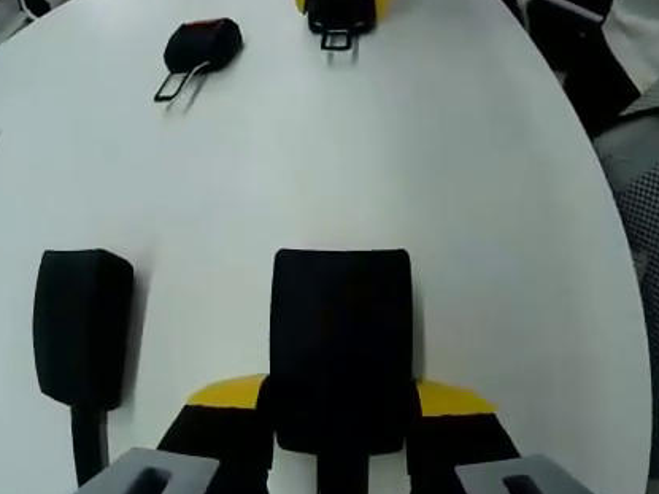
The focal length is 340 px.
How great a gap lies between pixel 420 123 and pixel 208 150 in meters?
0.12

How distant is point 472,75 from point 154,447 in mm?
289

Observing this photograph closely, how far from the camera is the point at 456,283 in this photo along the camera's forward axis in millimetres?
144

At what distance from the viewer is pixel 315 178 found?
0.552 ft

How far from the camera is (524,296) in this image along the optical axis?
5.46 inches

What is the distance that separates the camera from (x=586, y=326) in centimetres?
13.0

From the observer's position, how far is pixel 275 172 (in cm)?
17.1

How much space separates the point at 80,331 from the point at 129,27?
341 millimetres

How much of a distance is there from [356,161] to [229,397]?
12.9 cm

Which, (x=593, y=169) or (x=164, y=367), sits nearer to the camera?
(x=164, y=367)

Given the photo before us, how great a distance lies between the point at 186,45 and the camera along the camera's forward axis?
197 mm

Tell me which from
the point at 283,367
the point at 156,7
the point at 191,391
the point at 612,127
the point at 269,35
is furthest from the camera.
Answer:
the point at 156,7

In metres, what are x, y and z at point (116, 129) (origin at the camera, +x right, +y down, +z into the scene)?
(-0.153, -0.081, 0.195)

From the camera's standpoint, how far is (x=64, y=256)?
0.411 feet

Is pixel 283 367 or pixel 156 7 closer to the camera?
pixel 283 367

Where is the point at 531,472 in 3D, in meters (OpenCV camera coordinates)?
(0.042, 0.050, 0.050)

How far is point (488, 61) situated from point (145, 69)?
28.0 centimetres

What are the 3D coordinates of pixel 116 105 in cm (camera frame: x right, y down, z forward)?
(-16.7, -10.6, 20.7)

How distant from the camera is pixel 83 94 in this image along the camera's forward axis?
22.1cm

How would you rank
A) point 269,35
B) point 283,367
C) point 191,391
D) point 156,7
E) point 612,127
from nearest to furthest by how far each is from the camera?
point 283,367, point 191,391, point 612,127, point 269,35, point 156,7

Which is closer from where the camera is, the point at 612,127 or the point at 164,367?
the point at 164,367

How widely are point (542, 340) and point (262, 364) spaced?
4.96 inches

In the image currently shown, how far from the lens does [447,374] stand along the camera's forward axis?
129 millimetres
